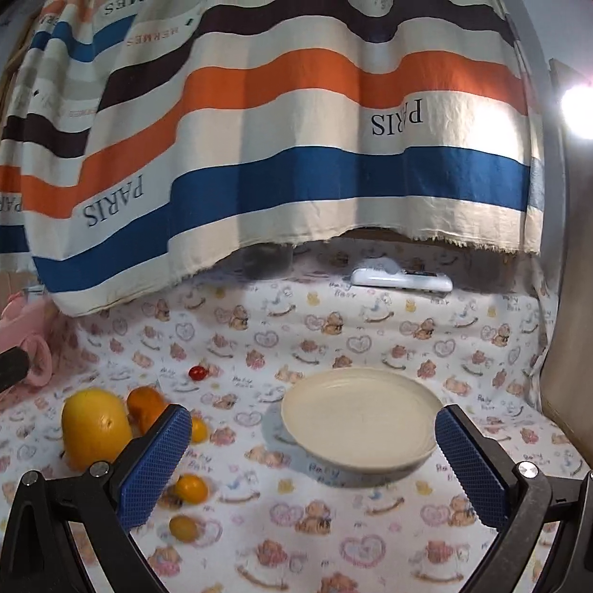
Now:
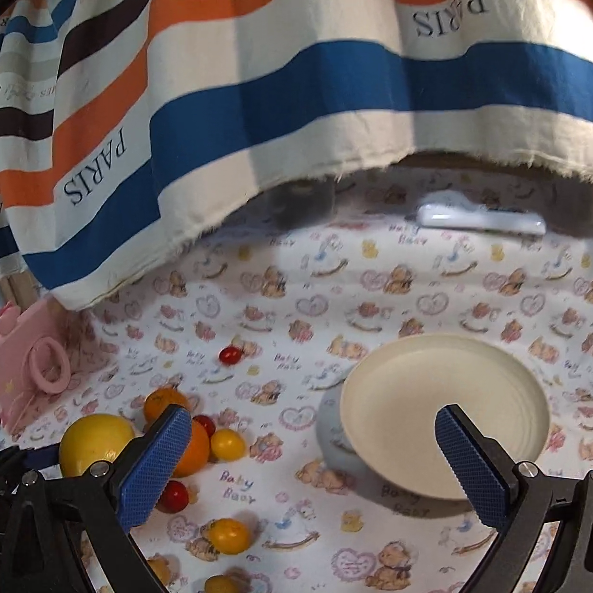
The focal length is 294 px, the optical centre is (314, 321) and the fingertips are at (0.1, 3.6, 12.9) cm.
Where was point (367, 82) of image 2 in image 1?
[324, 179]
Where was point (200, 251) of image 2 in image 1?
[185, 286]
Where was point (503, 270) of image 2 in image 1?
[415, 319]
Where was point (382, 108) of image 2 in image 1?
[331, 198]
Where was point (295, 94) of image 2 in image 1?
[275, 181]
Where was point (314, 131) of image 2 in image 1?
[283, 211]
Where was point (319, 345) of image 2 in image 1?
[269, 371]
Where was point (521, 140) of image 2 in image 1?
[429, 221]
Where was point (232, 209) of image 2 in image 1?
[220, 257]
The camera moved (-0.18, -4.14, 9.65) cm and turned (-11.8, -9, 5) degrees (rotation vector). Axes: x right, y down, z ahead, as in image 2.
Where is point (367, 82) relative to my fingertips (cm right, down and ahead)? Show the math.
In image 1: (324, 179)
Lens distortion: too large to triangulate
Estimated depth ≈ 16.2 cm
Right of the camera ≈ 3.9 cm
Down from the camera ≈ -17.8 cm
Offset = (right, down, depth) − fingertips = (3.9, -17.8, 16.2) − (0.1, 3.6, 12.9) = (3.8, -21.4, 3.3) cm
Between the fingers? no
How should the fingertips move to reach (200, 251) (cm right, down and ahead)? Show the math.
In image 1: (185, 286)
Lens distortion: too large to triangulate
Estimated depth ≈ 31.9 cm
Right of the camera ≈ -13.5 cm
Down from the camera ≈ -8.2 cm
Offset = (right, down, depth) − fingertips = (-13.5, -8.2, 31.9) − (0.1, 3.6, 12.9) = (-13.6, -11.8, 19.0) cm
Between the fingers? no
